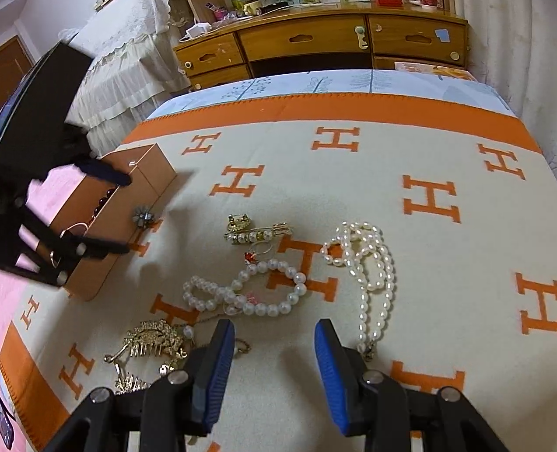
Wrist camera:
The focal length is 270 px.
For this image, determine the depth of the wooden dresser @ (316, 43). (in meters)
0.807 meters

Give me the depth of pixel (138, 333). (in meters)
0.168 meters

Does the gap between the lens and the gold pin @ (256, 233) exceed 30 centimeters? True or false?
false

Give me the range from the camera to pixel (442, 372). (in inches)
4.3 inches

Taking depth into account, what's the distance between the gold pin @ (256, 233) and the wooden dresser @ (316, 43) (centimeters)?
92.4 centimeters

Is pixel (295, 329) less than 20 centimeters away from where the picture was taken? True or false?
true

